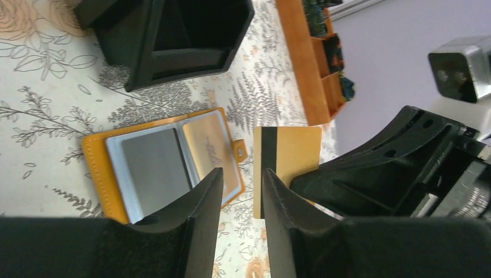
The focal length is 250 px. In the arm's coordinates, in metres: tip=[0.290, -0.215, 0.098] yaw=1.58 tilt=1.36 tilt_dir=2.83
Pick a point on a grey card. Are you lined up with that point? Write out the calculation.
Grey card: at (152, 150)
Where the gripper would land, going straight down: (155, 184)
Offset right in the image ≈ -0.007 m
Offset up in the image ≈ 0.025 m
Image right, in the arm's axes = (cos(yaw), sin(yaw)) = (cos(1.58), sin(1.58)) = (-0.009, 1.000)
Image up, in the arm's axes = (-sin(yaw), cos(yaw)) = (-1.000, -0.009)
Move = offset right × image right + offset up × image up = -0.007 × (-0.009, 1.000) + 0.025 × (-1.000, -0.009) = (-0.025, -0.007) m
Goal = tip + move = (0.290, -0.215) + (-0.025, -0.007) = (0.265, -0.222) m
Distance to move = √((-0.025)² + (-0.007)²) = 0.026 m
Lined up (within 0.02 m)? 0.026 ≥ 0.02, so no
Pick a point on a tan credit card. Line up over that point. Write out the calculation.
Tan credit card: at (205, 131)
Where the gripper would land, going straight down: (155, 184)
Offset right in the image ≈ 0.048 m
Offset up in the image ≈ 0.058 m
Image right, in the arm's axes = (cos(yaw), sin(yaw)) = (cos(1.58), sin(1.58)) = (-0.009, 1.000)
Image up, in the arm's axes = (-sin(yaw), cos(yaw)) = (-1.000, -0.009)
Move = offset right × image right + offset up × image up = 0.048 × (-0.009, 1.000) + 0.058 × (-1.000, -0.009) = (-0.058, 0.047) m
Goal = tip + move = (0.290, -0.215) + (-0.058, 0.047) = (0.232, -0.168) m
Distance to move = √((-0.058)² + 0.047²) = 0.075 m
Lined up already (within 0.02 m)? 0.075 ≥ 0.02, so no
